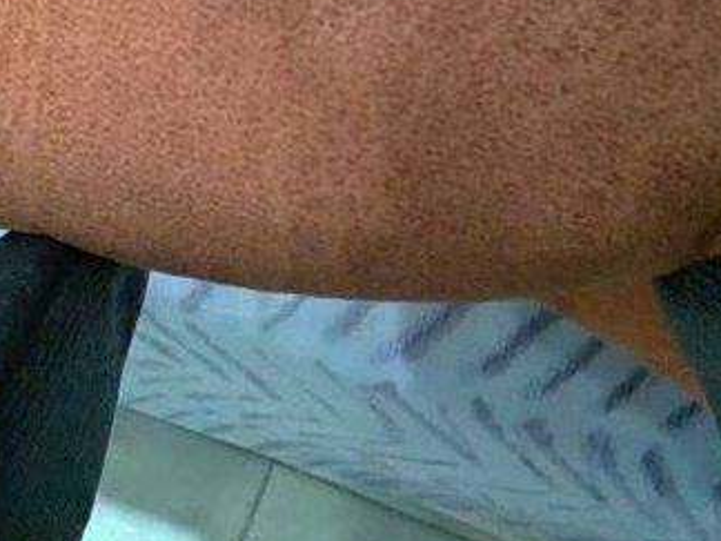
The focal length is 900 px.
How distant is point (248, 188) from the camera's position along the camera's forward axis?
0.234 feet

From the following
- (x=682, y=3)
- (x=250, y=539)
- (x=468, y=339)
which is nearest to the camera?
(x=682, y=3)

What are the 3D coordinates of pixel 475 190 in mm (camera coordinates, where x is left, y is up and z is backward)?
(-8, 6, -67)

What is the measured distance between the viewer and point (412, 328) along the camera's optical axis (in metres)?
0.186

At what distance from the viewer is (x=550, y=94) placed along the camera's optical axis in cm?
6.2

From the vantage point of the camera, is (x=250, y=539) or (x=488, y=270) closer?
(x=488, y=270)

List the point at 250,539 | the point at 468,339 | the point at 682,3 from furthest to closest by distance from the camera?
the point at 250,539 → the point at 468,339 → the point at 682,3

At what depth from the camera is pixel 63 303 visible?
7.9 centimetres

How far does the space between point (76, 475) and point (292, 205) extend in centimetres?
3.3

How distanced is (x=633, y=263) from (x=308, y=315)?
11.9 centimetres

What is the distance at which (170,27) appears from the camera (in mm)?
71

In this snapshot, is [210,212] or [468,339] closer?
[210,212]

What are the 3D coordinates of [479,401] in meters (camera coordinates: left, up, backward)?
(-0.025, -0.027, -0.195)

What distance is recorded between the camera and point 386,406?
20.2 cm

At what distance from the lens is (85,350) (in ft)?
0.272

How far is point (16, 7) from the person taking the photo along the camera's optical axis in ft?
0.249

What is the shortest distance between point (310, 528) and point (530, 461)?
431 millimetres

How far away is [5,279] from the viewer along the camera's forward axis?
0.256ft

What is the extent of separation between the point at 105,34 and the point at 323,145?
0.022 meters

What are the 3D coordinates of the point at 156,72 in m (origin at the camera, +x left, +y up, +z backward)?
(0.017, 0.016, -0.071)

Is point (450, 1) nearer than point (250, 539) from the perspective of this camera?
Yes
